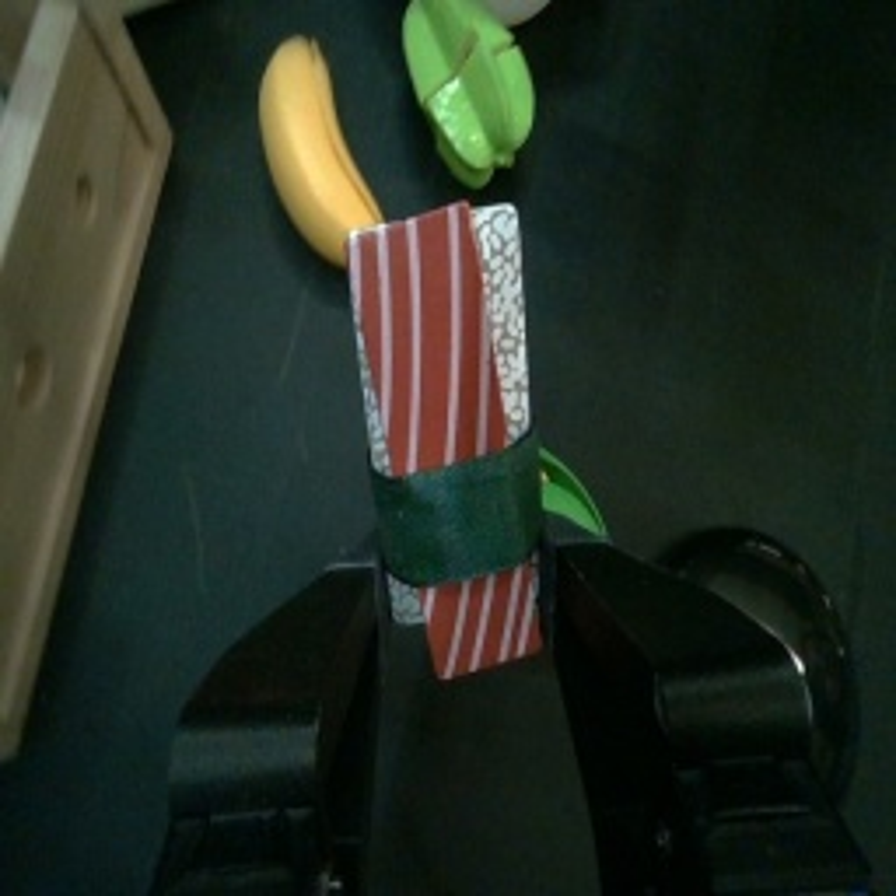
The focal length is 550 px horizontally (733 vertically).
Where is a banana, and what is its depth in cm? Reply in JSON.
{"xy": [316, 176], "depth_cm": 23.3}
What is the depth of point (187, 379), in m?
0.248
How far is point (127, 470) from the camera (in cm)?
24.1
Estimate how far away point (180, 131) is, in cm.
26.5
